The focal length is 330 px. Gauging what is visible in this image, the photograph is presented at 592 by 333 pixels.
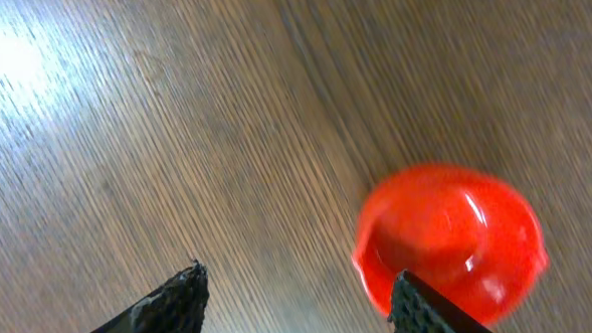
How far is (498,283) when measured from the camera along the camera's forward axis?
4.76 inches

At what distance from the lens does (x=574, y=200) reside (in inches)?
5.18

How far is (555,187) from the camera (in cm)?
13.2

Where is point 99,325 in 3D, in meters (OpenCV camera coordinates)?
(-0.086, 0.070, 0.143)

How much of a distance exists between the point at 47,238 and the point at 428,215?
16.3 centimetres

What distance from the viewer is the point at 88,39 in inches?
5.47

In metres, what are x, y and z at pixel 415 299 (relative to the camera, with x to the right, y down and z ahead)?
(0.032, 0.035, 0.085)

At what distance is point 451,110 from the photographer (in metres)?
0.13

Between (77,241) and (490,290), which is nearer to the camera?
(490,290)

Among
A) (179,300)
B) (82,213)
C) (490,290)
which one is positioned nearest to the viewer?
(179,300)

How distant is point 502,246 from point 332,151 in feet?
0.25

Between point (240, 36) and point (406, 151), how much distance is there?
83mm

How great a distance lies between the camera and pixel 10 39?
0.14 metres

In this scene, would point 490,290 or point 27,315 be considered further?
point 27,315

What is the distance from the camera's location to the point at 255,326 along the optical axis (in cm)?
14.0

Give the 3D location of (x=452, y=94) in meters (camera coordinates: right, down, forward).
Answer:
(0.065, -0.030, 0.132)

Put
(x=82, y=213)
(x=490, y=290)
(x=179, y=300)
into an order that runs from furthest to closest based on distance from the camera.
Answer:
1. (x=82, y=213)
2. (x=490, y=290)
3. (x=179, y=300)

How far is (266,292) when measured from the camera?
0.14 meters

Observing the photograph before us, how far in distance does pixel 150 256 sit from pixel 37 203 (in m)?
0.05

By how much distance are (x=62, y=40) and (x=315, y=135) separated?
11.3cm

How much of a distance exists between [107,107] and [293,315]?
119 millimetres

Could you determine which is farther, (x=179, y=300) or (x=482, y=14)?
(x=482, y=14)

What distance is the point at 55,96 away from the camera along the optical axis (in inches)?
5.53
